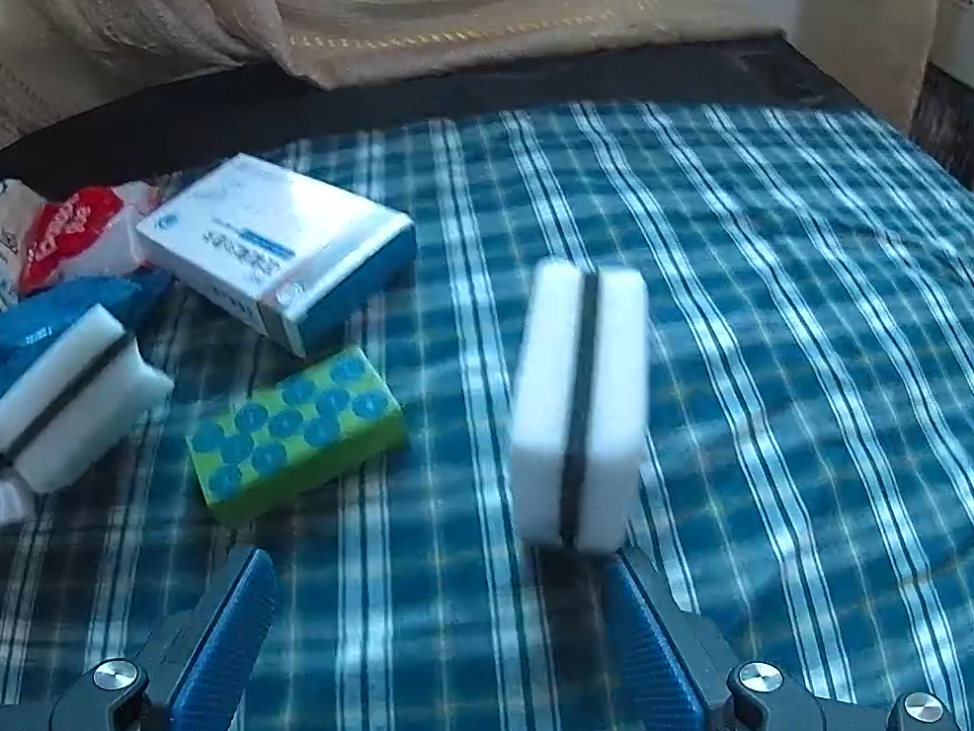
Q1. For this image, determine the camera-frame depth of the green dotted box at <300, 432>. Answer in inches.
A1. 6.4 in.

